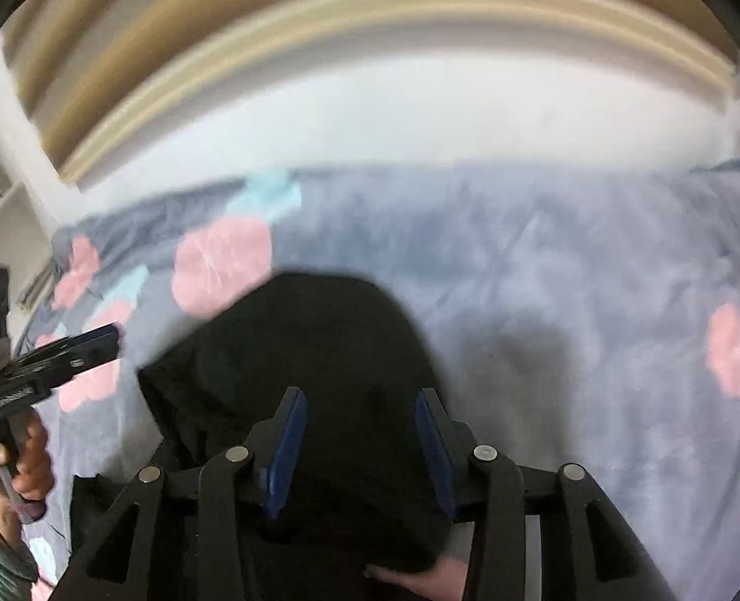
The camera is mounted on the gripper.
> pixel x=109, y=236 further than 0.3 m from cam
yes
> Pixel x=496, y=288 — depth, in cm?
about 26 cm
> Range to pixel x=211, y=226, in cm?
about 42 cm
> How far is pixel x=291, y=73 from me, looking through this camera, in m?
about 0.31 m
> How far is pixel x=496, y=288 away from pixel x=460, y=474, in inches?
about 8 in
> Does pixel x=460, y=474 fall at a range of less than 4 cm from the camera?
no
